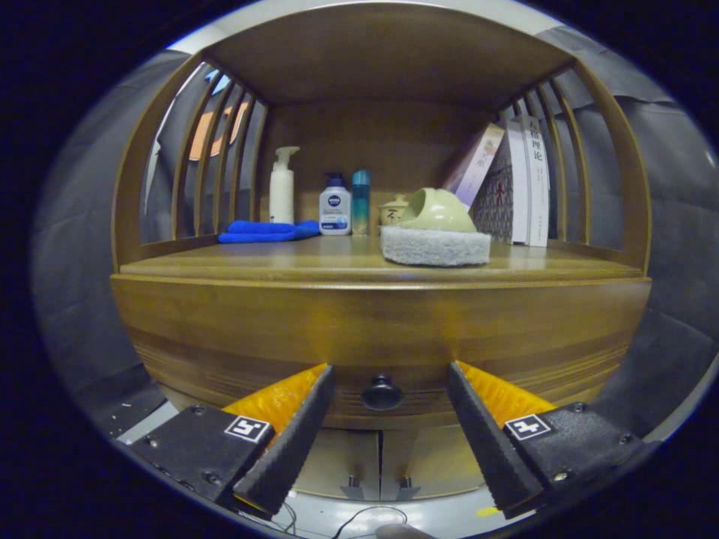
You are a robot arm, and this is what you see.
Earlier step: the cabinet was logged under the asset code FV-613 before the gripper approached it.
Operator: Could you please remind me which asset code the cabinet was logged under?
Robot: FV-613
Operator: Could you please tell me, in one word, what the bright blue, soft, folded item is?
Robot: Cloth
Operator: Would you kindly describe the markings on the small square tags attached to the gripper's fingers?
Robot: They have black-and-white blocky marker patterns.
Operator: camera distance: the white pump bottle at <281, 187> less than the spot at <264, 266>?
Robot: No
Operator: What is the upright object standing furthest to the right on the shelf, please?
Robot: A white book
